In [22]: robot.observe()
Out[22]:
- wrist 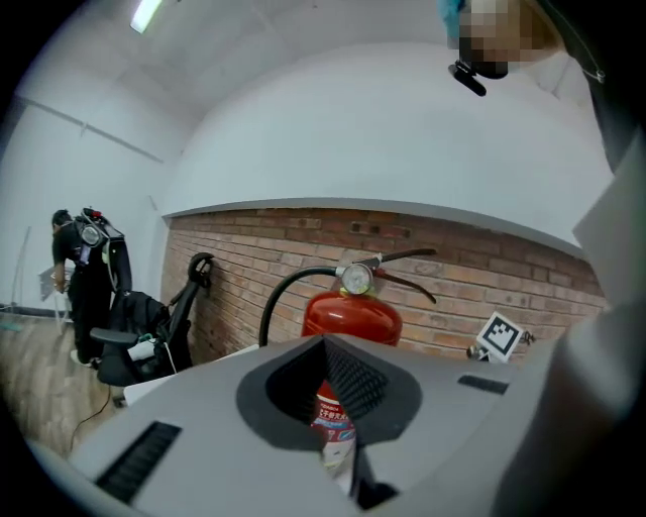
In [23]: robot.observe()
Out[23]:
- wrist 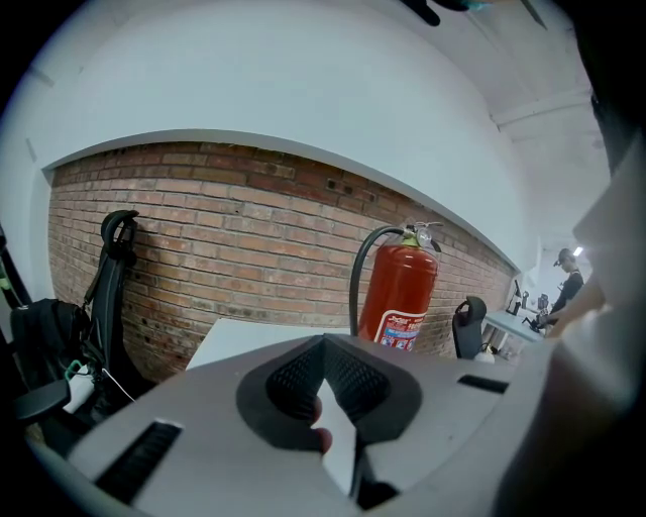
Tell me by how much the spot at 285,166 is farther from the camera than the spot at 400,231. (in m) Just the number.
0.268
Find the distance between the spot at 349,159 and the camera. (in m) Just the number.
0.448
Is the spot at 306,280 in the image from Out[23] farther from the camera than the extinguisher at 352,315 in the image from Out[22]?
Yep
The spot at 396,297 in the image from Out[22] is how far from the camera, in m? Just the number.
0.505
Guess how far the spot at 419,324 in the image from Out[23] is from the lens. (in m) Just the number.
0.243
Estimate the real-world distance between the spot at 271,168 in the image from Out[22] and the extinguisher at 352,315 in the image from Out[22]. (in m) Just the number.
0.707
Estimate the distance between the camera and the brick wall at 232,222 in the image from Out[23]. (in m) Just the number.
0.522
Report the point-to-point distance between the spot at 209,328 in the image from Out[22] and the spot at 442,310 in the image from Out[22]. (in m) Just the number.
1.323
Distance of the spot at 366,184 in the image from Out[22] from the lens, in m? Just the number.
0.444
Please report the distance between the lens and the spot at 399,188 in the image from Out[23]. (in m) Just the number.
0.569
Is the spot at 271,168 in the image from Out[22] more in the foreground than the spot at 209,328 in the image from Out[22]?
Yep
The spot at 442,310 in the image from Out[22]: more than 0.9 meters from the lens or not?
Nope
